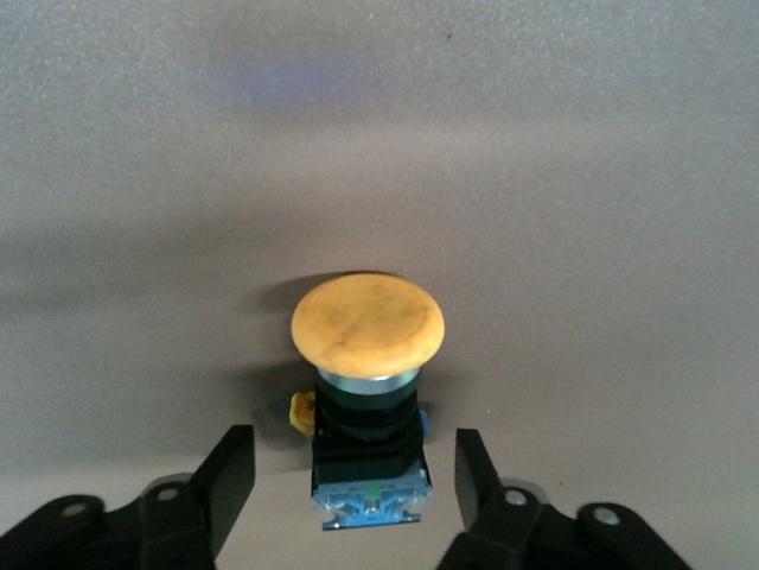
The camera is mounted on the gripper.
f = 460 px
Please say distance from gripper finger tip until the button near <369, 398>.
5.5 cm
